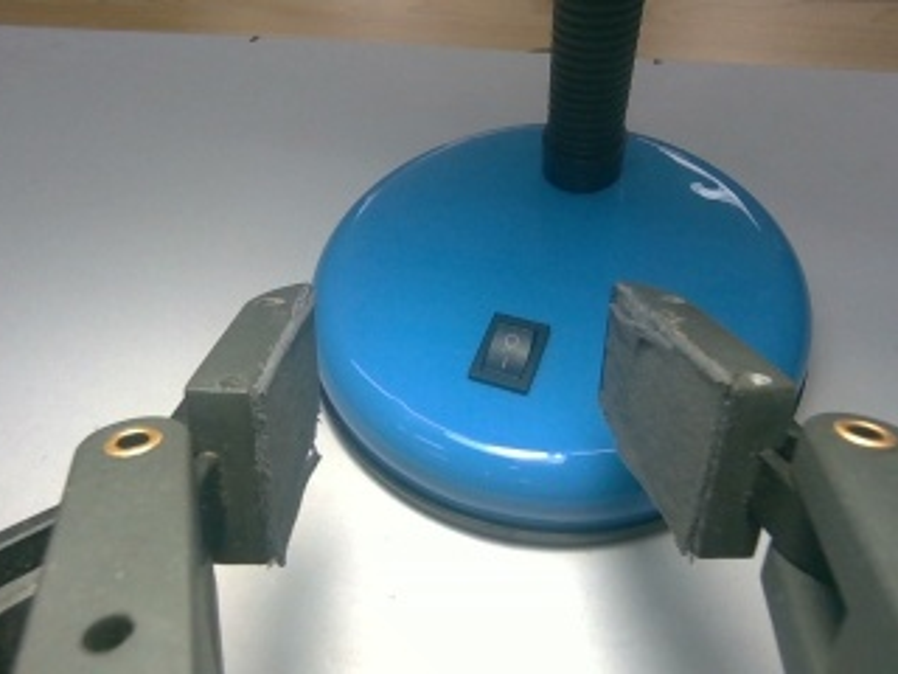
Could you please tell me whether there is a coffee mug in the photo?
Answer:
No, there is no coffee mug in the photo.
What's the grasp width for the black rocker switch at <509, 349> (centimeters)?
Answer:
1.5 cm wide.
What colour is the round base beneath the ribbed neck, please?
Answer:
The round base is blue.
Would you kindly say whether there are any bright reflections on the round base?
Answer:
Yes, there are bright reflections on the glossy surface of the round base.
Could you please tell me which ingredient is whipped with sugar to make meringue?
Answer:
Egg whites
